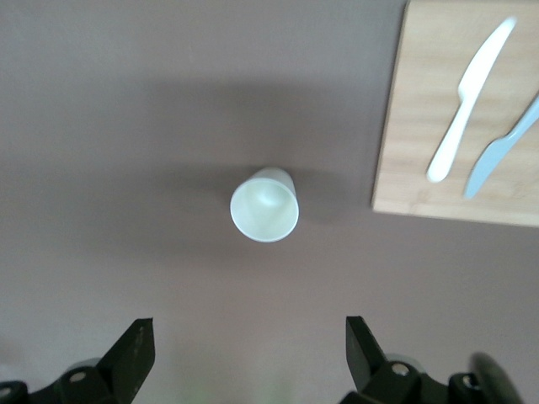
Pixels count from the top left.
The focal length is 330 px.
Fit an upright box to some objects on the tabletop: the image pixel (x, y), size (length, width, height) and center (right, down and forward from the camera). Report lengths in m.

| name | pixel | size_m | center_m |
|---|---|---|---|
| white cup | [239, 215] | [0.076, 0.075, 0.078] | [-0.001, -0.004, 0.400] |

